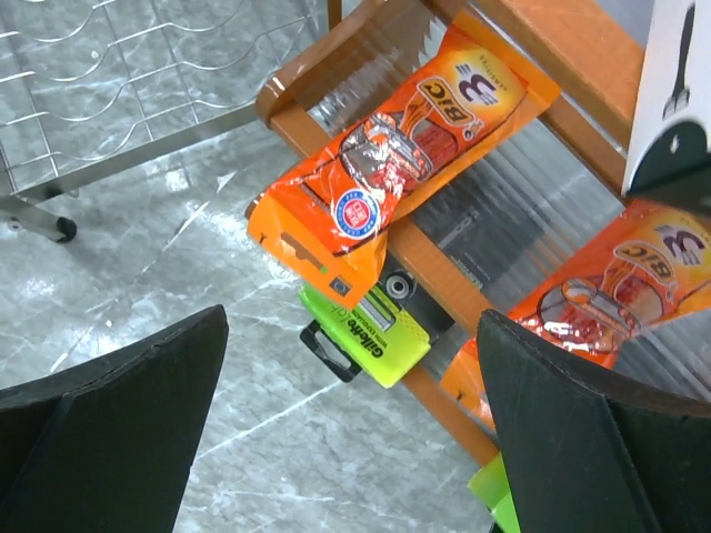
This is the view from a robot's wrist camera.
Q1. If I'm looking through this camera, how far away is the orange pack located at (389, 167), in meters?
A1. From where the picture was taken, the orange pack located at (389, 167) is about 0.22 meters away.

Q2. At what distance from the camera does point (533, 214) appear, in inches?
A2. The depth of point (533, 214) is 12 inches.

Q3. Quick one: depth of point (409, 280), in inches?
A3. From the lens, point (409, 280) is about 13 inches away.

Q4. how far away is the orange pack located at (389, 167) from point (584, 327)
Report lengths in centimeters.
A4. Straight-line distance, point (584, 327) to the orange pack located at (389, 167): 13 centimeters.

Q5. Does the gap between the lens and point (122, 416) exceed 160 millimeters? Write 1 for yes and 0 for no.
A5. 0

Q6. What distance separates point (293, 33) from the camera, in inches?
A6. The camera is separated from point (293, 33) by 17 inches.

